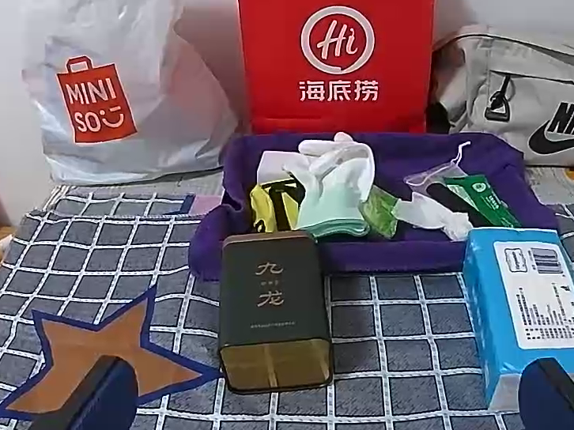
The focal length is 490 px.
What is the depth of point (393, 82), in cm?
57.3
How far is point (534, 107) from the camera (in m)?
0.573
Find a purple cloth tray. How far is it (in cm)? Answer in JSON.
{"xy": [504, 175], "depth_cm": 55.6}
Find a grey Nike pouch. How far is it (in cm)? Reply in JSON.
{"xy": [558, 97], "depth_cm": 56.4}
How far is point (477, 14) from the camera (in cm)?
63.7
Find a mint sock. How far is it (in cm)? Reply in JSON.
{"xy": [333, 208], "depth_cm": 44.7}
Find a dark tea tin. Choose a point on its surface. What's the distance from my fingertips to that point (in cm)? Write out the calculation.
Where the fingertips would meet: at (327, 353), depth ≈ 13.1 cm
Dark tea tin: at (273, 311), depth ≈ 34.3 cm
Forward = object depth − fingertip depth = 34.3 − 13.1 = 21.2 cm
Right of the fingertips ≈ -3.8 cm
Down from the fingertips ≈ 2.6 cm
Distance = √(forward² + right² + down²) = √(21.2² + (-3.8)² + 2.6²) = 21.7 cm
